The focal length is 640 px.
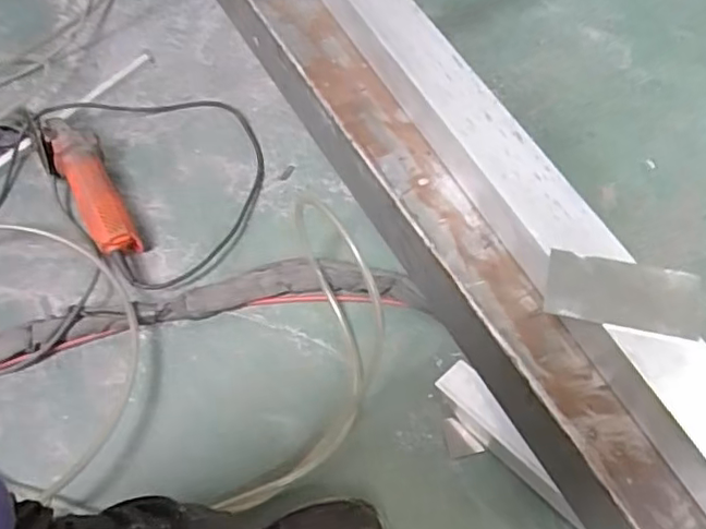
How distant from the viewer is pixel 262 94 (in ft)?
3.49

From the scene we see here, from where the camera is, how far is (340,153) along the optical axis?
60.7 centimetres

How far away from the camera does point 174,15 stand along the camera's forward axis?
3.883ft

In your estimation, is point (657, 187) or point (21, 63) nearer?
point (657, 187)

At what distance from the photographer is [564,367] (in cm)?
46.6

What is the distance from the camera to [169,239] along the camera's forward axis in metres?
0.97

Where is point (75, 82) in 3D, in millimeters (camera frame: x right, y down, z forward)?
(-492, -323, 1144)

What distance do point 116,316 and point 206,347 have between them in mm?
132

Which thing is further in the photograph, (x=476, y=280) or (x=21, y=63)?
(x=21, y=63)

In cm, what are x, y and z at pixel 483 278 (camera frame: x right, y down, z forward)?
(10.1, 1.1, 50.1)

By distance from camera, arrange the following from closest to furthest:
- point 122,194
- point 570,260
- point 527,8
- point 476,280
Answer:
point 570,260
point 476,280
point 122,194
point 527,8

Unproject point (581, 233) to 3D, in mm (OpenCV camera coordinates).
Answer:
(160, -21, 449)

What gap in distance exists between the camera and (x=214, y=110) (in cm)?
108.2

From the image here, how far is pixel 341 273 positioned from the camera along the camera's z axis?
891 millimetres

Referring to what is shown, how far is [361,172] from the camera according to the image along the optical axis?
1.904 ft

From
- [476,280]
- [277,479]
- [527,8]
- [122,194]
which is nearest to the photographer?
[476,280]

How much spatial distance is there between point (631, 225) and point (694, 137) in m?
0.18

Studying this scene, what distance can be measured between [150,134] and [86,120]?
10.8cm

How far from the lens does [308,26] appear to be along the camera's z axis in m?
0.63

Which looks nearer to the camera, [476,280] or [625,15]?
[476,280]

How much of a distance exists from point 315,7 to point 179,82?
1.765 ft

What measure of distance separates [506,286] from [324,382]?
16.61 inches

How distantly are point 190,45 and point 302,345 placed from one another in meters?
0.62
